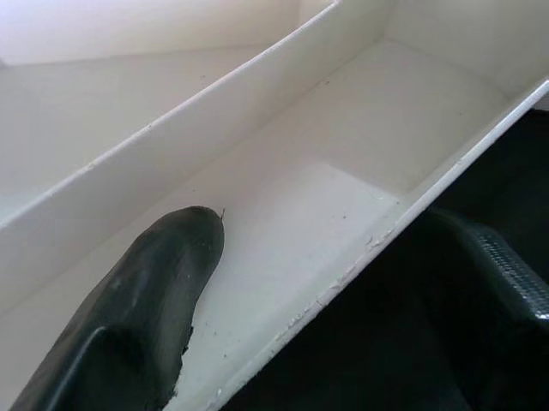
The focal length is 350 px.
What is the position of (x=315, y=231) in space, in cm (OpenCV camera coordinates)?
(1.2, 0.8, 11.0)

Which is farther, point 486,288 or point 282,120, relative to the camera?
point 282,120

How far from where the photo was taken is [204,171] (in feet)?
0.410

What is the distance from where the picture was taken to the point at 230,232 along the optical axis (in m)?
0.111

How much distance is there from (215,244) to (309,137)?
0.063 m

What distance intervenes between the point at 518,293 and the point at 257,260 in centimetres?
6.5

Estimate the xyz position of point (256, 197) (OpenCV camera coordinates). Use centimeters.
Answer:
(-0.6, -0.3, 11.9)

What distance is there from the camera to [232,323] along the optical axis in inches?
3.64

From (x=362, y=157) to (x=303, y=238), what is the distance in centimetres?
3.8

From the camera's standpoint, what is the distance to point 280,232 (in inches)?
4.37

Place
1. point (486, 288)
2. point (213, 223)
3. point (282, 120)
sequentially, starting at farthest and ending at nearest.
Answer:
point (282, 120), point (213, 223), point (486, 288)

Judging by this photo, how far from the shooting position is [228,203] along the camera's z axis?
0.384 ft

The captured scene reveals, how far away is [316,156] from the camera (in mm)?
127

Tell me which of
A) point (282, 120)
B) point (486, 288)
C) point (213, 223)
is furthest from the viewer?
point (282, 120)

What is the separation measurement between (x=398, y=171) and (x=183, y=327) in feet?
0.273

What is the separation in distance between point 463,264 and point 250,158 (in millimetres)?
82

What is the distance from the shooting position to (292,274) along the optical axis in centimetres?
10.2

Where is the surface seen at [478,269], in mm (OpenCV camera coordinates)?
(37, 12, 64)

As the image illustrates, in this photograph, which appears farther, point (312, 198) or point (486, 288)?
point (312, 198)

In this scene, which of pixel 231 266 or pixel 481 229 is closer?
pixel 481 229

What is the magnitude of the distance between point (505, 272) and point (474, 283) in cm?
1.2

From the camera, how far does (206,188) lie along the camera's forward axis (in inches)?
4.74

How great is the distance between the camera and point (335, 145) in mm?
129
